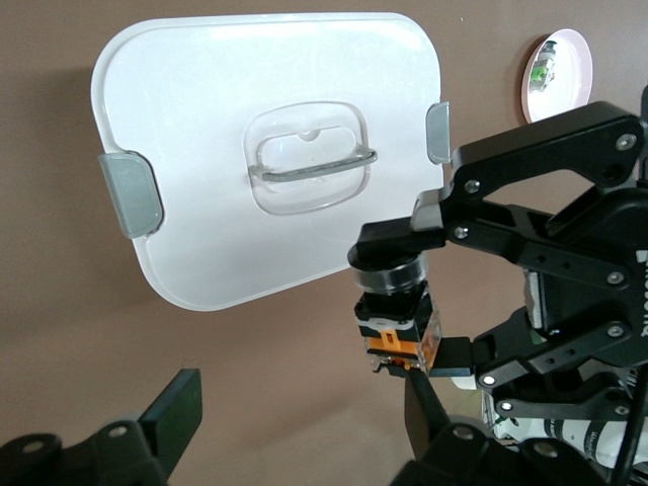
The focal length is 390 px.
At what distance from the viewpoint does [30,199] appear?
0.392m

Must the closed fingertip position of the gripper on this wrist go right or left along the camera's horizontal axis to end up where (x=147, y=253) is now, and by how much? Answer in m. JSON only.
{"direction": "left", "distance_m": 0.134}

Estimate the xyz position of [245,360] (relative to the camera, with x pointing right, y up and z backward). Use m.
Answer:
(-0.116, -0.161, -0.554)

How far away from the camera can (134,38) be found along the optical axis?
0.272 metres

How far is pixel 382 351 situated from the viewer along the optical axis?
7.11 inches

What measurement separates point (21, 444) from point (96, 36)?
0.413 m

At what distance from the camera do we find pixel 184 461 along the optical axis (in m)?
0.547

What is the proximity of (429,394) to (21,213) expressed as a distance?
438 mm

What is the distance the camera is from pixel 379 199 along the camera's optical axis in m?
0.408

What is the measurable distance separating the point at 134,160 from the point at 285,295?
310 mm

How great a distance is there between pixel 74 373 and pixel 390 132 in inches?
17.56

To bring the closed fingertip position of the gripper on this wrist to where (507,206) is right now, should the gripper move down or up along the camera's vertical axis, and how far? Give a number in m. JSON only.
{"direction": "up", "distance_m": 0.078}

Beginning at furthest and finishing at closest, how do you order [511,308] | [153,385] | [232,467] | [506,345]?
[511,308] → [232,467] → [153,385] → [506,345]

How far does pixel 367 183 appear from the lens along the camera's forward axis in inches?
15.55

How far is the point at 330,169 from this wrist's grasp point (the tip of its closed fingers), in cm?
20.3

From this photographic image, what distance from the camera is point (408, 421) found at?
5.70 inches

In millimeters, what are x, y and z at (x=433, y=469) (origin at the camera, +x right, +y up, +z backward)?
(24, -50, -88)

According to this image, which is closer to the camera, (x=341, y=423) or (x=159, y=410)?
(x=159, y=410)

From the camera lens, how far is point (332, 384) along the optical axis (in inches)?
25.22

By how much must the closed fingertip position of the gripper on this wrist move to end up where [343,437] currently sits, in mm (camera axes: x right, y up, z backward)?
(39, -272, -520)

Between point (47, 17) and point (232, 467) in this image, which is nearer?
point (47, 17)

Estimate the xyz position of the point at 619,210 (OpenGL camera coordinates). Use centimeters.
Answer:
(9.4, 1.2, -12.5)

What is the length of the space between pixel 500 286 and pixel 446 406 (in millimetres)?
270

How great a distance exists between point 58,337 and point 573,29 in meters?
0.934

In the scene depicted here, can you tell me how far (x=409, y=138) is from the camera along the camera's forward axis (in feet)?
1.328

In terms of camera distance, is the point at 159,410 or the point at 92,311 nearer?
the point at 159,410

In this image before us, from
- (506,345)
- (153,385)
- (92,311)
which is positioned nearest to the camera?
(506,345)
